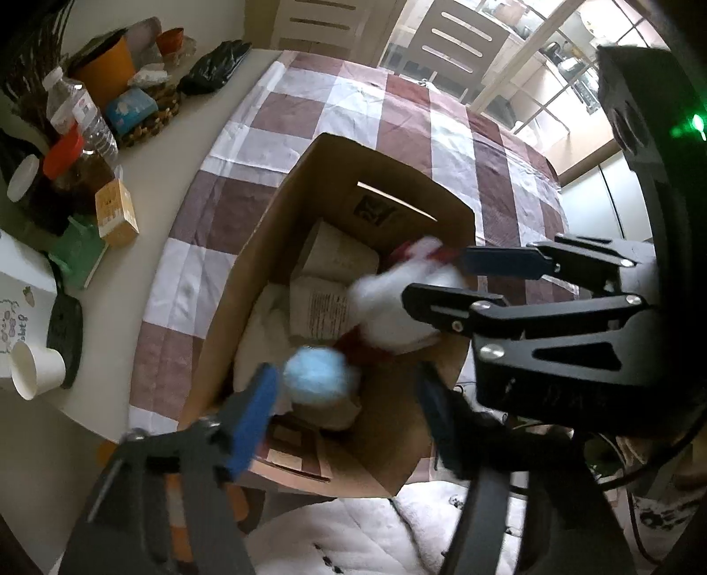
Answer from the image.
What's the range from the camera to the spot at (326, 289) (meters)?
0.270 m.
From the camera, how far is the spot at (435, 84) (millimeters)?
941 mm.
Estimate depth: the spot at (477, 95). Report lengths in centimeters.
92.3 cm.
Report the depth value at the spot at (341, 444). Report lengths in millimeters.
255 mm.
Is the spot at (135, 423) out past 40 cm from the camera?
No.
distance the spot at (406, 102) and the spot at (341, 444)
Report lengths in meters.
0.600 m.
